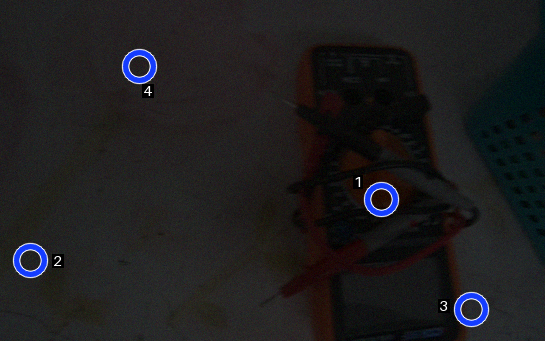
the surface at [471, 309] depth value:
0.204 metres
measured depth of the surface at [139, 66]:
0.212 metres
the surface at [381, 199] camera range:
0.166 metres
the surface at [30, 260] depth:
0.184 metres
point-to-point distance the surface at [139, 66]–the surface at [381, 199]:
0.159 metres
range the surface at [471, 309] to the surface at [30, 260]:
0.265 metres
